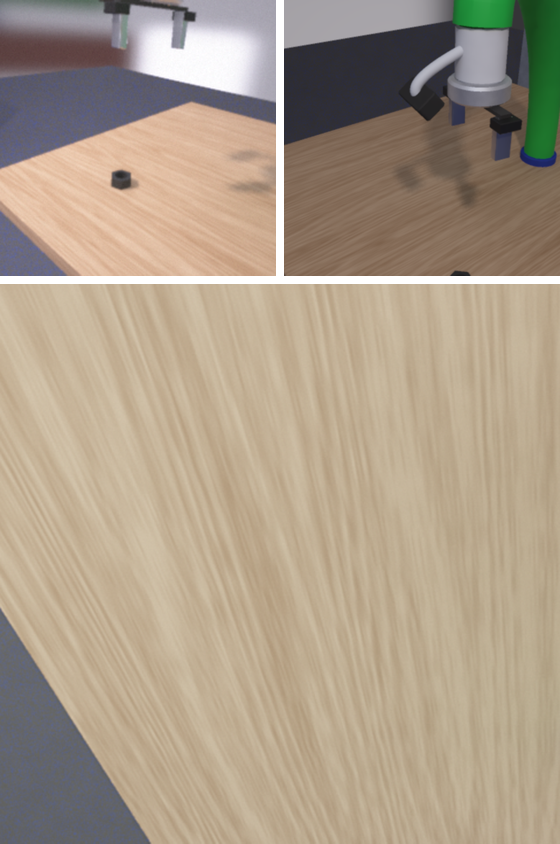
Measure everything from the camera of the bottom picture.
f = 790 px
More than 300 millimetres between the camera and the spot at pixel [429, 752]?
Yes
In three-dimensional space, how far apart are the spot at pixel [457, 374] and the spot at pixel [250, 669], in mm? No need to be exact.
223 millimetres
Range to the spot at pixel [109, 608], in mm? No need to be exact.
457 millimetres
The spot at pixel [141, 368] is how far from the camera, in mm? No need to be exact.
358 millimetres
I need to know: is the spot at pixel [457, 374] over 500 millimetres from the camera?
No
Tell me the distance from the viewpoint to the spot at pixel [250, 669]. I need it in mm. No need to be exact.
497 millimetres
